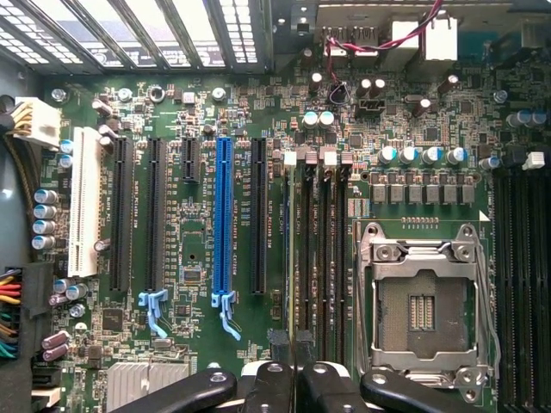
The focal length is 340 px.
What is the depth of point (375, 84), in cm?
19.4
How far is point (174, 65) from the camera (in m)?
0.202
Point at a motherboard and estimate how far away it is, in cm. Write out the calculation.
Location: (238, 218)
Edge pixels: (35, 237), (493, 235)
Span in the image = sqrt((493 - 35)^2 + (237 - 235)^2) = 458 px
Real span ≈ 27.2 cm
Distance from the camera = focal length * real span / span in the image = 340 * 27.2 / 458 = 20.2 cm
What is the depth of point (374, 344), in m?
0.195
